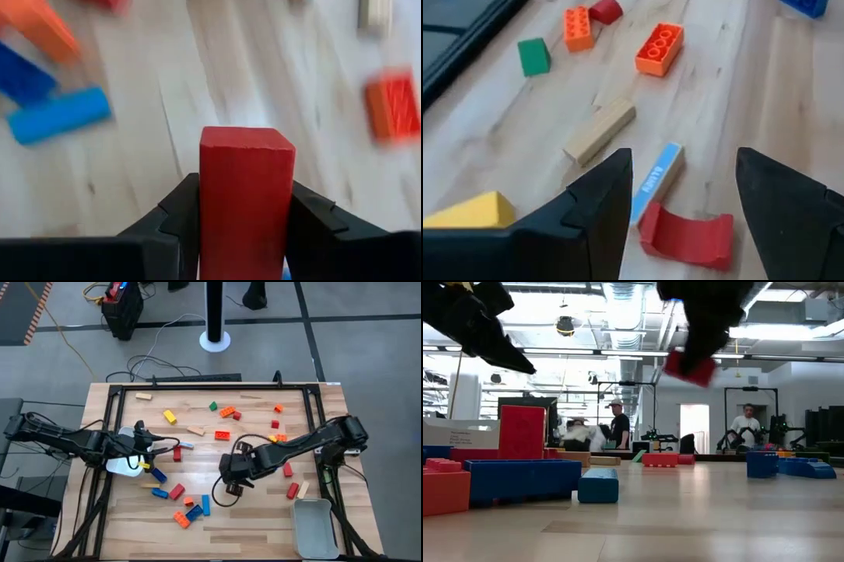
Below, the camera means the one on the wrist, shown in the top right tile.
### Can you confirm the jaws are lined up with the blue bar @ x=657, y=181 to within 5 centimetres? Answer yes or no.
No

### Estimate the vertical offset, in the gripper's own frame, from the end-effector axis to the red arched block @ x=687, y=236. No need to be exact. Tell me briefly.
A correction of 11 centimetres down.

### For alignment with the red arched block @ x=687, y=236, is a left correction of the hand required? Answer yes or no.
No

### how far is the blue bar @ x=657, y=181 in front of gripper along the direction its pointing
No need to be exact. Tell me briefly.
12 centimetres ahead.

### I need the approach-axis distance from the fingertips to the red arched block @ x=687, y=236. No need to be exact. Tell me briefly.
About 9 centimetres.

